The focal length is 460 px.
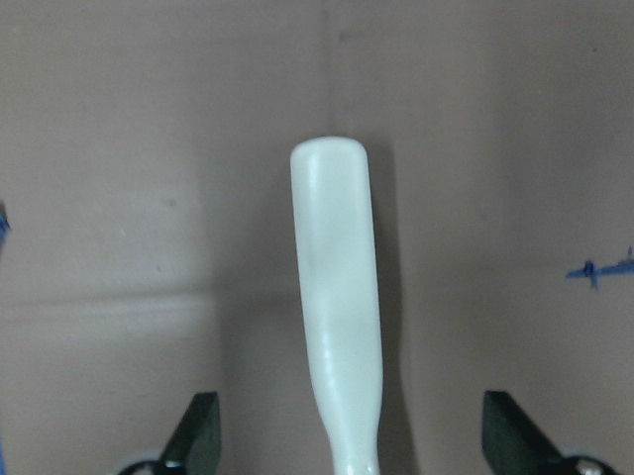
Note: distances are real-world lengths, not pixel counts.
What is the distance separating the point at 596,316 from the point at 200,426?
26.4 centimetres

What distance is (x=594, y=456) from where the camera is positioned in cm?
29.6

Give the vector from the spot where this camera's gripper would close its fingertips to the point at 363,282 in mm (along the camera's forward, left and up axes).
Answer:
(67, -9, 36)

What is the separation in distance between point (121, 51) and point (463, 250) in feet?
0.788

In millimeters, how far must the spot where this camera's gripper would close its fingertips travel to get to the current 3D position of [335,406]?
82

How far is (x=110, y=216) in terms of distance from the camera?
0.284 meters

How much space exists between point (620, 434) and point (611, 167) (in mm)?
172

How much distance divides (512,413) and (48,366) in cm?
28.1

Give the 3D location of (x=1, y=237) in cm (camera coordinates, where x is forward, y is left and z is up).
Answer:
(28.4, 19.8, 0.2)

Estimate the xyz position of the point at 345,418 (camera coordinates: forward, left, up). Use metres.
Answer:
(0.237, -0.013, -0.092)

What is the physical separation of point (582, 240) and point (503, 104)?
0.098 m

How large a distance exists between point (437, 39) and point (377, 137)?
67mm

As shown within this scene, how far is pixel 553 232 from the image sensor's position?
0.284 m

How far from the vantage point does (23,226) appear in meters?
0.285

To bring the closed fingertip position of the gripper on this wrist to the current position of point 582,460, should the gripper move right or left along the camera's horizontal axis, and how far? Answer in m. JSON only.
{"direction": "right", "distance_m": 0.048}

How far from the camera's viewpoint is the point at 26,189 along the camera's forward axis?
0.283 metres

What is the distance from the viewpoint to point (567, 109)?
0.910 ft

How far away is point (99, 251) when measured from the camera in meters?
0.286

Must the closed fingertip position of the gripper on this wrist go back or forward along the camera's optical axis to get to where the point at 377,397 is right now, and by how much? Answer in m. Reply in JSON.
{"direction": "forward", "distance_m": 0.076}

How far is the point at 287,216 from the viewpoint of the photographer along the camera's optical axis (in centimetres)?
28.4

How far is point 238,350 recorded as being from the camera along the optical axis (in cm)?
29.1

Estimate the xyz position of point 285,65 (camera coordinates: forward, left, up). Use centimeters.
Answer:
(27.6, 2.0, 10.4)
